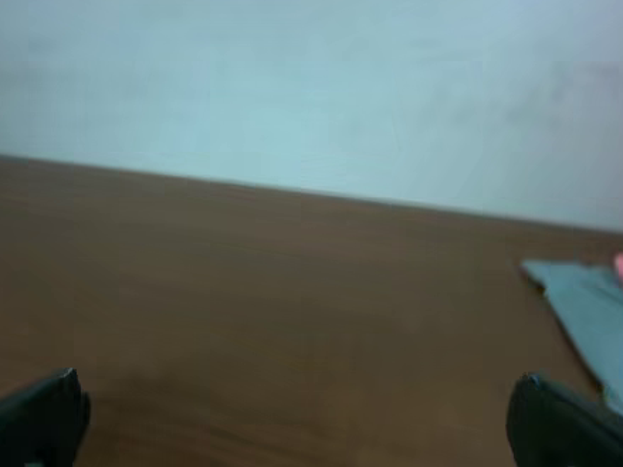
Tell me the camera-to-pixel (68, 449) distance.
0.088 m

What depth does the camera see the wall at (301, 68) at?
0.575 m

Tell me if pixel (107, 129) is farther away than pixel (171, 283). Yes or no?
yes

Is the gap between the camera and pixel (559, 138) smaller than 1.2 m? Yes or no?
yes

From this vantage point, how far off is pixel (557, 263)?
0.512 m

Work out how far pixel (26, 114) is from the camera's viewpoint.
0.671 m

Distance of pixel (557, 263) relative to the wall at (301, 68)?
0.375 m

